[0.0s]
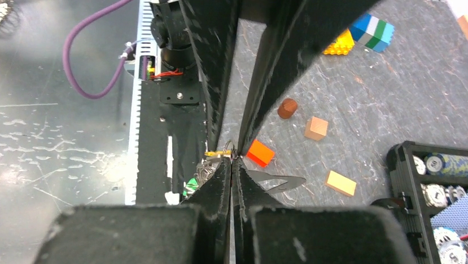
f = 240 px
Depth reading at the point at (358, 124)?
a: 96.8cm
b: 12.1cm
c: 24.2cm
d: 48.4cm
d
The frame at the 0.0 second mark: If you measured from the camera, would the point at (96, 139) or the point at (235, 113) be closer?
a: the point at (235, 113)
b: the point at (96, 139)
b
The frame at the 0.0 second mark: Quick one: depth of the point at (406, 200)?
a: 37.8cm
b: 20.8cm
a
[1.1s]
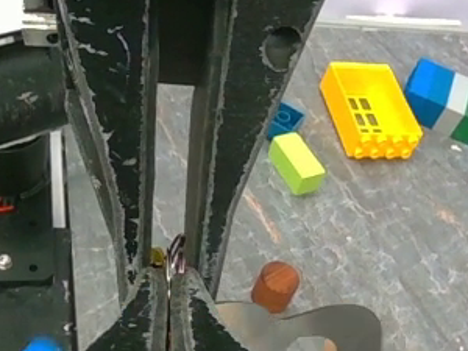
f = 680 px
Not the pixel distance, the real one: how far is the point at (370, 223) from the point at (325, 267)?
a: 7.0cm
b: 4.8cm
a
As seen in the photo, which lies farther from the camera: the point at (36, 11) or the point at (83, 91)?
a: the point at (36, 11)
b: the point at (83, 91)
a
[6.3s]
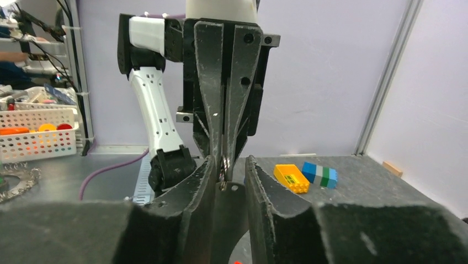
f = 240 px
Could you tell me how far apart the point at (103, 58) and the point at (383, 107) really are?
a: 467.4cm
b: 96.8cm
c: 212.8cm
b
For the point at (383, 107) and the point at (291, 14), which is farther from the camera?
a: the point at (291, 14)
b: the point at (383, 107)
b
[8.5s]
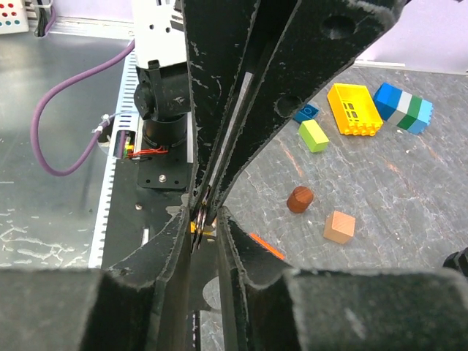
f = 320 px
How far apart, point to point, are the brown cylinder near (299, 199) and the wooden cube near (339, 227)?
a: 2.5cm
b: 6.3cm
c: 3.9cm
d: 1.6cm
b
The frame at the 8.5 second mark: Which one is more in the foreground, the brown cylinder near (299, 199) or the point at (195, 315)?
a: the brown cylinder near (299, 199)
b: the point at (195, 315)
b
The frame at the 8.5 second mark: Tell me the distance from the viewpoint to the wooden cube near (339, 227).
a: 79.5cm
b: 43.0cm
b
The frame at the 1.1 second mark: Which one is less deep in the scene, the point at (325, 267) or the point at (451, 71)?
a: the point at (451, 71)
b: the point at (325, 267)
b
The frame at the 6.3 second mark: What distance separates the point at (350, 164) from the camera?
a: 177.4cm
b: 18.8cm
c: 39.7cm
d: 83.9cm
d
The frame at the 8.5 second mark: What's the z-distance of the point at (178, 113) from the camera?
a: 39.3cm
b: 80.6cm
a
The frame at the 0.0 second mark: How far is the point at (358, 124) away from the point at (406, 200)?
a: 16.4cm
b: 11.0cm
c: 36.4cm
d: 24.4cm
a
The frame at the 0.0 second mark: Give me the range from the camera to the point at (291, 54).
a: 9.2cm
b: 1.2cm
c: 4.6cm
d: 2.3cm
a
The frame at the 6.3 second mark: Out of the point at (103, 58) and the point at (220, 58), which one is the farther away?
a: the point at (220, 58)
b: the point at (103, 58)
b
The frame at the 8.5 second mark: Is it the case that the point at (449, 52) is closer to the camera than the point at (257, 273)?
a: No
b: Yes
a
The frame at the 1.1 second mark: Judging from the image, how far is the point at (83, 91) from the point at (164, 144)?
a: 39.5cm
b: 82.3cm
a
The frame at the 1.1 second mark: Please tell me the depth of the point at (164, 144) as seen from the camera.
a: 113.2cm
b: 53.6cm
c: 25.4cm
b
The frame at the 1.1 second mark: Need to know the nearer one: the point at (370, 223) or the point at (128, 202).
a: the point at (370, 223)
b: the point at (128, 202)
b
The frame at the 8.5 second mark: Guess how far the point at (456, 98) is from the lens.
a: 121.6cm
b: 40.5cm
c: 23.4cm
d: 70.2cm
d
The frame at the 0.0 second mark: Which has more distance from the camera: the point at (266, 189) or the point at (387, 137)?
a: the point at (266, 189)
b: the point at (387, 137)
b
